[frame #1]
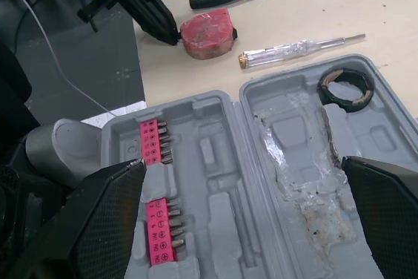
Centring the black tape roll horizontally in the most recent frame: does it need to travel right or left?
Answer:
left
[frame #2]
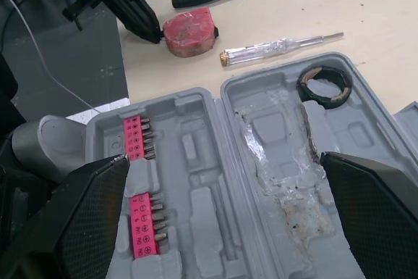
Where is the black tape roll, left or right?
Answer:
right
